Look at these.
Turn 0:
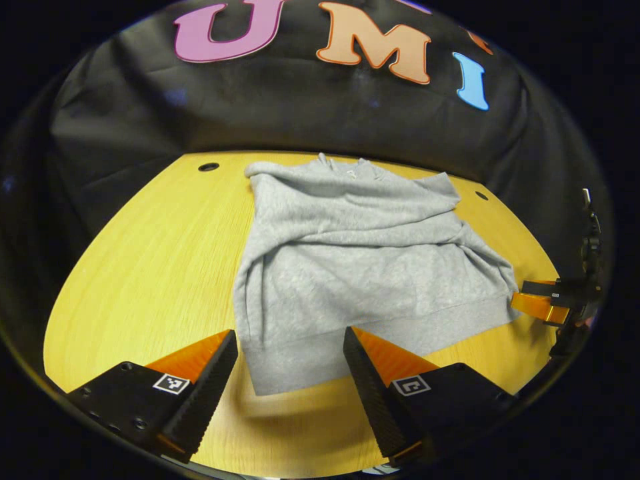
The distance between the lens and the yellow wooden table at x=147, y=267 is 208 millimeters.
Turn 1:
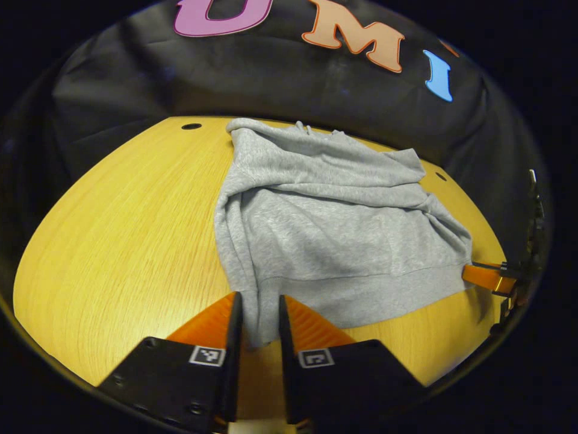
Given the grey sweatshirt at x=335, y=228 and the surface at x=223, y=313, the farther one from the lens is the grey sweatshirt at x=335, y=228.
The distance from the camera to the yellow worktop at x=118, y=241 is 144 millimeters.
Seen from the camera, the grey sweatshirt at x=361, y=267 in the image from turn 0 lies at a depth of 252 millimeters.
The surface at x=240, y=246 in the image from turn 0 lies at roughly 260 millimeters from the camera.
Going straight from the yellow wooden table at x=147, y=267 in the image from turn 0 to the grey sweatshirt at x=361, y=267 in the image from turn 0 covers 275 millimeters.
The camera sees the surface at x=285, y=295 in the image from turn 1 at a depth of 139 millimeters.
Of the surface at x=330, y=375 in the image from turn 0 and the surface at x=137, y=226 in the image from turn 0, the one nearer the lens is the surface at x=330, y=375 in the image from turn 0.
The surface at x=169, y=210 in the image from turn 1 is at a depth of 191 millimeters.
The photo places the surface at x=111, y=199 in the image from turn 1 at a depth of 181 millimeters.
